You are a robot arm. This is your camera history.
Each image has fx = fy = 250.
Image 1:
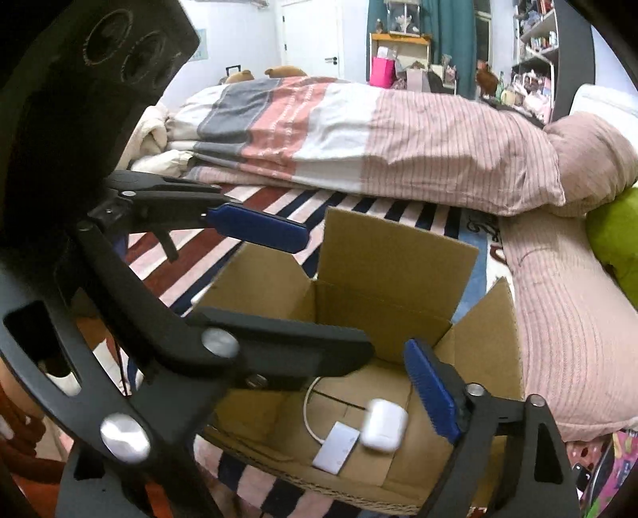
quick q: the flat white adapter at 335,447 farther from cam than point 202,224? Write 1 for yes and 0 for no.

1

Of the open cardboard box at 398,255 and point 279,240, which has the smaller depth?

point 279,240

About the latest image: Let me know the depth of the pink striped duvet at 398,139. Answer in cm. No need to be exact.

43

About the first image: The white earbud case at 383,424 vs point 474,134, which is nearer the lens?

white earbud case at 383,424

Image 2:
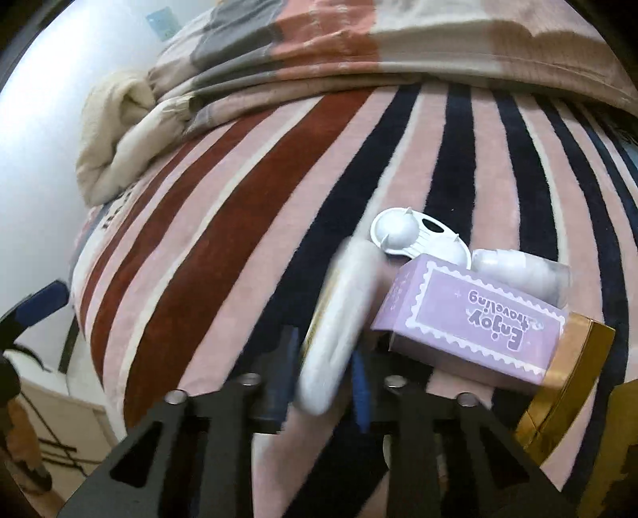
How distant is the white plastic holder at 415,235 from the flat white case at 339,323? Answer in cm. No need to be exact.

6

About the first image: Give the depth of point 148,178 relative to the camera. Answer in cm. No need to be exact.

11

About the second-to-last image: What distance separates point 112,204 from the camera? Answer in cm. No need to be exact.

8

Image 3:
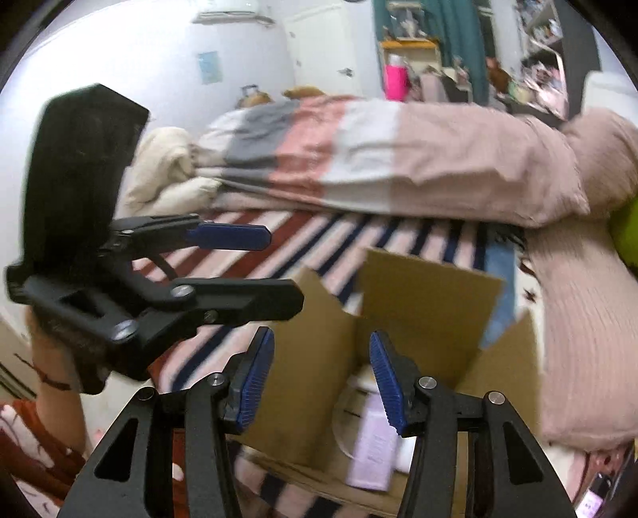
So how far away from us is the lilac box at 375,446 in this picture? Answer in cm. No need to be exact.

19

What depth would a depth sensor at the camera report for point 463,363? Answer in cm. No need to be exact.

20

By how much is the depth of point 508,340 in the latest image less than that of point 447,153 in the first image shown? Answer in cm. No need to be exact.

24

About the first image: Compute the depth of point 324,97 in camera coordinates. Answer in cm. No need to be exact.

55

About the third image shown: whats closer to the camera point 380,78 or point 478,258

point 478,258

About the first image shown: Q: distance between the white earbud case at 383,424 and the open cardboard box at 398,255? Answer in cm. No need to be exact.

16

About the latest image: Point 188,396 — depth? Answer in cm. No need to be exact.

7

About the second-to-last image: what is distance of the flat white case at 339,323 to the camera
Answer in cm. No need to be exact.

10

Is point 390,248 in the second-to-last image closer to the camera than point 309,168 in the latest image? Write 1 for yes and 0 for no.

1

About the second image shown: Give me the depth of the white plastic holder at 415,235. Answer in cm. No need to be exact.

13

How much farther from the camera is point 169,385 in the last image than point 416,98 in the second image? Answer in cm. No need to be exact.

8

